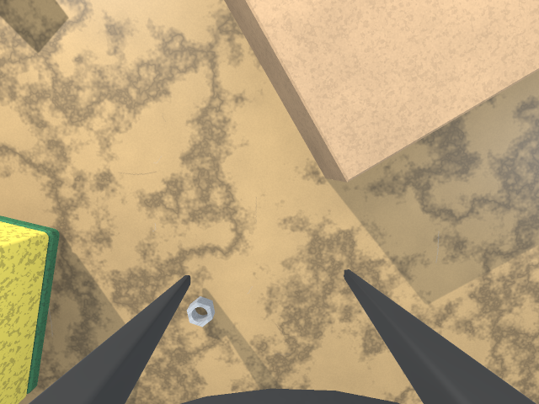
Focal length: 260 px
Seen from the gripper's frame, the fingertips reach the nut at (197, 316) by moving 39 millimetres to the left, 25 millimetres down and 2 millimetres forward.
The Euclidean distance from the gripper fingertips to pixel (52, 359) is 137 millimetres.
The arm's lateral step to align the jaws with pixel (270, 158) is 2 millimetres to the right.
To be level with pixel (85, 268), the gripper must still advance 7 millimetres.
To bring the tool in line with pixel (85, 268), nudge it left.
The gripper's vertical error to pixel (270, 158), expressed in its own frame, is 63 millimetres up.
